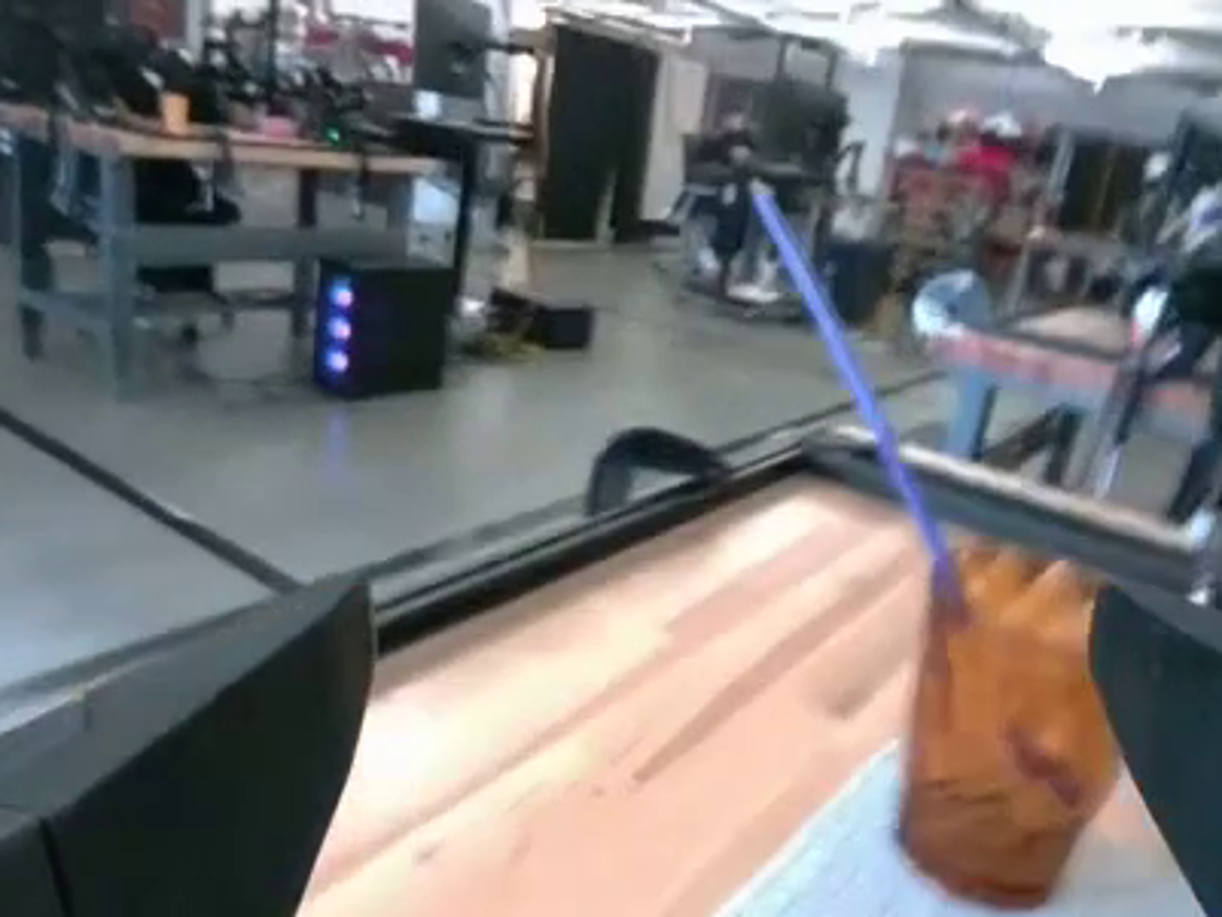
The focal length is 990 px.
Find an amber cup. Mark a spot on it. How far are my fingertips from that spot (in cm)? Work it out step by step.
Where the fingertips would meet: at (754, 632), depth ≈ 11.0 cm
Amber cup: at (1010, 744), depth ≈ 34.8 cm
Ahead = object depth − fingertip depth = 34.8 − 11.0 = 23.8 cm
Right of the fingertips ≈ 11.3 cm
Down from the fingertips ≈ 8.2 cm
Distance = √(ahead² + right² + down²) = √(23.8² + 11.3² + 8.2²) = 27.6 cm
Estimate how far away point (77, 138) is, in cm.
312.1
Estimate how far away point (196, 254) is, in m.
3.393
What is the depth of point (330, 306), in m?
3.641
